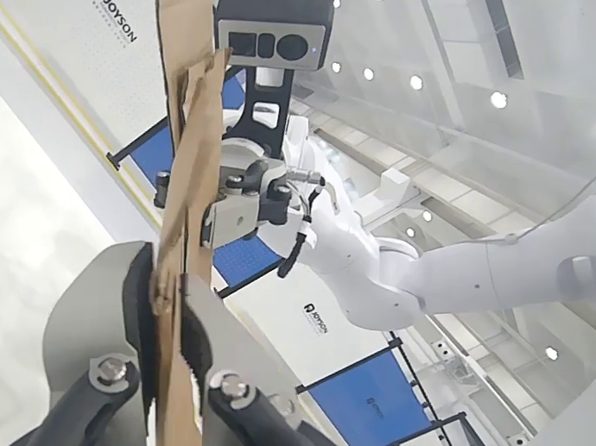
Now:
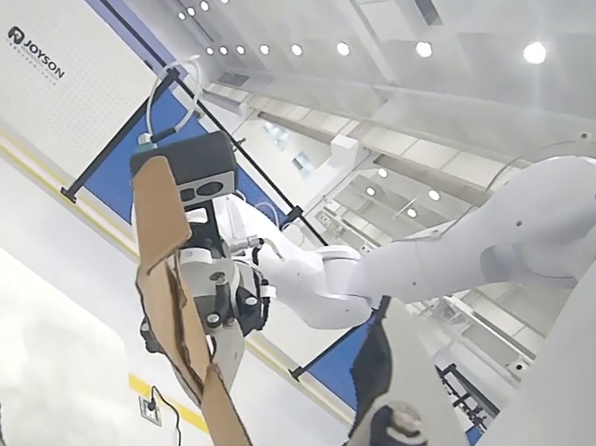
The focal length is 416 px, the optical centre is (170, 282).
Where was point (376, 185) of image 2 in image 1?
[417, 227]
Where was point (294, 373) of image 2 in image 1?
[295, 389]
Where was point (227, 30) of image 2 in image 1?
hidden
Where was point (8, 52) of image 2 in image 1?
[86, 5]
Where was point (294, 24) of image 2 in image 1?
[372, 48]
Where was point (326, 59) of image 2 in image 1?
[396, 90]
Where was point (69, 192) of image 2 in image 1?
[114, 158]
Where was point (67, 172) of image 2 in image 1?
[117, 138]
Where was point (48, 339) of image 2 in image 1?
[75, 251]
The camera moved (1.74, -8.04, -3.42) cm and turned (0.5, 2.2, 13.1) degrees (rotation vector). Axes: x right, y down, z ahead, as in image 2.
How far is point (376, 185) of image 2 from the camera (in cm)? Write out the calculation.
Match in image 1: (417, 227)
Lens distortion: small
With the camera's turn undone = (417, 227) rotated by (-0.5, -2.2, -13.1) degrees = (378, 180)
Disparity in y = 180 - 185 = -5 px, too small to triangulate
Estimated depth ≈ 645.4 cm
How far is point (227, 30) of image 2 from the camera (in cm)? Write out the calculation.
Match in image 1: hidden, so can't triangulate
Estimated depth ≈ 713.7 cm
